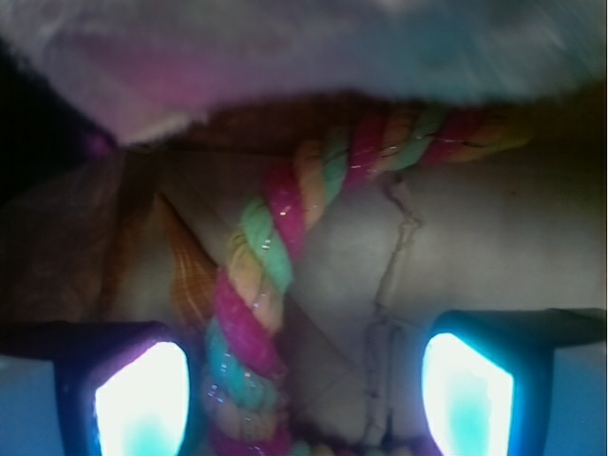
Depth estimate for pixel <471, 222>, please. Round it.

Approximately 11 centimetres.

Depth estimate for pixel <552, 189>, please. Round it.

Approximately 11 centimetres.

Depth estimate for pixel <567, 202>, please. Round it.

Approximately 11 centimetres.

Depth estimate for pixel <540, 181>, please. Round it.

Approximately 11 centimetres.

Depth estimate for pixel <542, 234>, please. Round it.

Approximately 11 centimetres.

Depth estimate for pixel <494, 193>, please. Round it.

Approximately 11 centimetres.

